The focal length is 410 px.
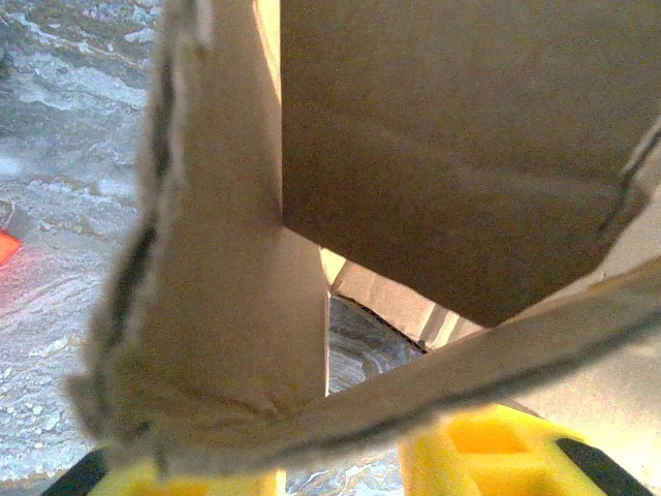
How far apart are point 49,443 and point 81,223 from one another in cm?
9.2

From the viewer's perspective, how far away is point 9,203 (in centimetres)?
17.8

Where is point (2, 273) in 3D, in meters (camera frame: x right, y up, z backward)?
(-0.142, -0.011, -0.171)

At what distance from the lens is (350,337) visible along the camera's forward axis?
0.631 feet

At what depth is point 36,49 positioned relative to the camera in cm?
19.7

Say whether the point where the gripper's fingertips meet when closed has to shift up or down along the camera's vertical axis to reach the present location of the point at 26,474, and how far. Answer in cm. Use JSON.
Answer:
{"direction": "down", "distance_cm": 5.3}

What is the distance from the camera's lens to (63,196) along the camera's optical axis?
0.18 metres

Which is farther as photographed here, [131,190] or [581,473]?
[131,190]

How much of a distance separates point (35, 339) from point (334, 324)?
127mm

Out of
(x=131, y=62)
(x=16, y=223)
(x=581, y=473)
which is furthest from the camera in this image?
(x=131, y=62)

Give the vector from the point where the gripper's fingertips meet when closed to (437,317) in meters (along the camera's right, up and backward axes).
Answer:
(0.049, 0.001, -0.107)

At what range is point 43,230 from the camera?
17.8cm

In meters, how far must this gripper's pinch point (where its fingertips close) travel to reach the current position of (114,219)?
0.15

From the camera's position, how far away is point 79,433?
0.16 meters

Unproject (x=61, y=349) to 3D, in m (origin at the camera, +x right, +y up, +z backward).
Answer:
(-0.115, -0.043, -0.169)

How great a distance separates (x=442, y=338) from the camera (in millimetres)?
198

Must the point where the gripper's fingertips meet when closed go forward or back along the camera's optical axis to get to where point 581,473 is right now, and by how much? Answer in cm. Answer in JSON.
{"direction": "back", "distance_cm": 3.9}

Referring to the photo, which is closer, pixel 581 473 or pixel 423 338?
pixel 581 473

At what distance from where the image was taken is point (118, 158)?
192 millimetres

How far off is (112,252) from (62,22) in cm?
12.4

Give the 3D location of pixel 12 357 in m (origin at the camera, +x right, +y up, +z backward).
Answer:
(-0.133, -0.045, -0.165)

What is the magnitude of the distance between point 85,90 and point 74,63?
0.02 meters

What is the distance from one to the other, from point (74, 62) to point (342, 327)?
18.6 cm

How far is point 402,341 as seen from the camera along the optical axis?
19.7 cm

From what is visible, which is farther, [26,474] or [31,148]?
[31,148]

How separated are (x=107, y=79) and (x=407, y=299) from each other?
0.606ft

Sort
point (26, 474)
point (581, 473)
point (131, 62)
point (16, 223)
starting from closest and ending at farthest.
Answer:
1. point (581, 473)
2. point (26, 474)
3. point (16, 223)
4. point (131, 62)
